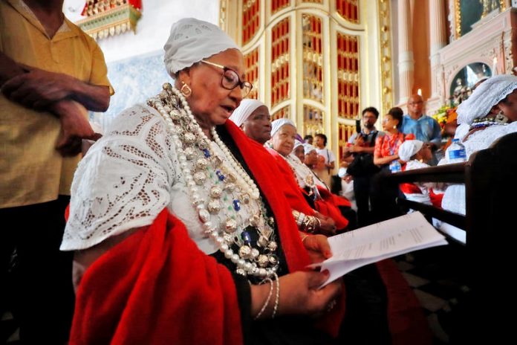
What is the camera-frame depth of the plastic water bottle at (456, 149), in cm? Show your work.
Edge pixels: (456, 138), (456, 162)
Real size across the line of sight ~ 13.6 cm
Apparent size = 162 - 138 = 24 px
Focal length ~ 280 px
Depth = focal length * real size / apparent size = 280 * 13.6 / 24 = 158.7 cm
